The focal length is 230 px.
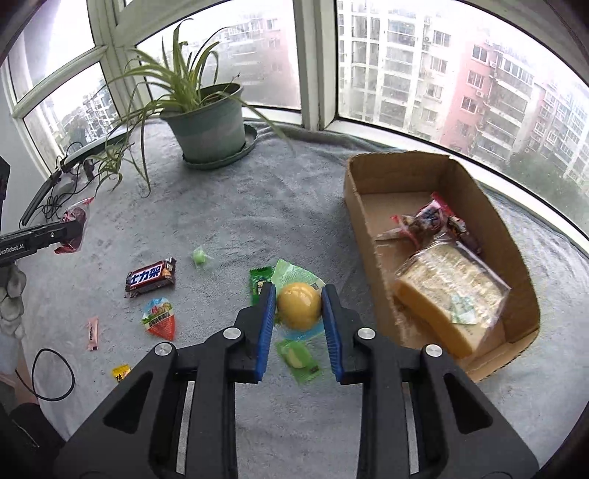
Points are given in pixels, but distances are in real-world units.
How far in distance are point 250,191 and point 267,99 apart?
0.269 m

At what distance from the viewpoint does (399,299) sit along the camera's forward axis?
19.4cm

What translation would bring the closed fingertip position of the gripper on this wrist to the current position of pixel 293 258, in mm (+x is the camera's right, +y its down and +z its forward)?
(-3, -8, 118)

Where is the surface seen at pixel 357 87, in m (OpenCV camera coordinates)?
(0.111, -0.262, 0.337)

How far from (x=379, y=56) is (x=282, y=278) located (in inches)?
14.80

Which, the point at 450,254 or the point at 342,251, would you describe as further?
the point at 342,251

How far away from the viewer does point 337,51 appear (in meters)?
0.294

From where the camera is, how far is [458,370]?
5.0cm

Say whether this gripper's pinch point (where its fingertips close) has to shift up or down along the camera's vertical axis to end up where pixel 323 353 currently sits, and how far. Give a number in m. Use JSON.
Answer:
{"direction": "down", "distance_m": 0.072}

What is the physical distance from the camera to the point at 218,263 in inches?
9.82

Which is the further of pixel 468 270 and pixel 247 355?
pixel 468 270

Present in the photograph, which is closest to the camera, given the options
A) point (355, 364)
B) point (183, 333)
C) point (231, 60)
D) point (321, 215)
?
point (355, 364)

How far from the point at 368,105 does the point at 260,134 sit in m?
0.218

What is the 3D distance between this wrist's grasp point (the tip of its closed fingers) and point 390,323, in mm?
79

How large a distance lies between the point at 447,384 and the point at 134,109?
977 millimetres

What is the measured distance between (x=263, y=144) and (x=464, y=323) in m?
0.405

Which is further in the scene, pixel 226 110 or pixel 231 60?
pixel 231 60

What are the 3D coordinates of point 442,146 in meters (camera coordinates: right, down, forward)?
(0.268, -0.158, 0.331)

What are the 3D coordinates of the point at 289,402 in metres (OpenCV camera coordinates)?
(-0.006, 0.147, 0.157)

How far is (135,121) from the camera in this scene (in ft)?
2.064

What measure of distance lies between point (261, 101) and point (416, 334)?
521 mm

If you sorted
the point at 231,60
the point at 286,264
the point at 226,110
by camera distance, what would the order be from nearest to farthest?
the point at 286,264
the point at 226,110
the point at 231,60

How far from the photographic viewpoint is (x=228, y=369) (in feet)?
0.203

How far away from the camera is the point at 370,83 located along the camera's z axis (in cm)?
32.1

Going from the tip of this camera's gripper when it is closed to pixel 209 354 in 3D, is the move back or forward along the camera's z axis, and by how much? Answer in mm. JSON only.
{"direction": "back", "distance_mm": 66}

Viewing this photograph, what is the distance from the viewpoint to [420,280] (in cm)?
17.9

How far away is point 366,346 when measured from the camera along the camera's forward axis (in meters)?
0.070
